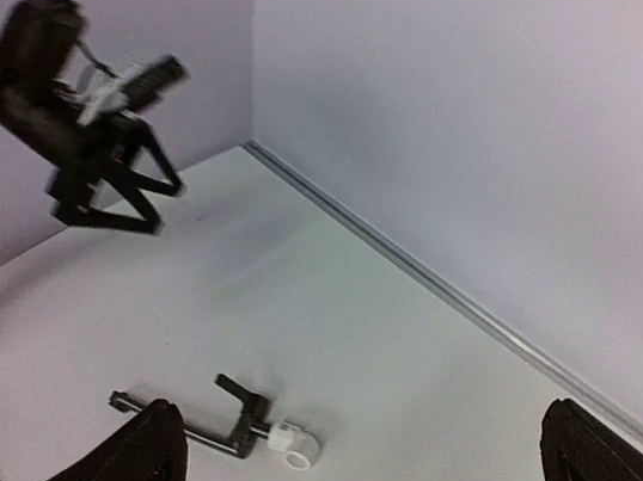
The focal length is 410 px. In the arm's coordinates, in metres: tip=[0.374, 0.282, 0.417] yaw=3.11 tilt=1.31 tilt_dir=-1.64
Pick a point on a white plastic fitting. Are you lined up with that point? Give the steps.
White plastic fitting: at (299, 446)
Where the gripper would land, going straight down: below the picture
Error right in the picture: about -0.032 m
Error up in the picture: about 0.111 m
Picture right, in the arm's axes = (cos(yaw), sin(yaw)) = (cos(3.11), sin(3.11)) = (-1.000, 0.032)
Picture up, in the arm's axes = (-sin(yaw), cos(yaw)) = (-0.032, -1.000)
Move = error right * picture right + error up * picture up = -0.032 * (-1.000, 0.032) + 0.111 * (-0.032, -1.000) = (0.028, -0.112) m
New position = tip + move = (0.374, 0.282) + (0.028, -0.112) = (0.402, 0.170) m
Length of the move = sqrt(0.028^2 + (-0.112)^2) = 0.115 m
Lined up (within 0.02 m)? 0.115 >= 0.02, so no
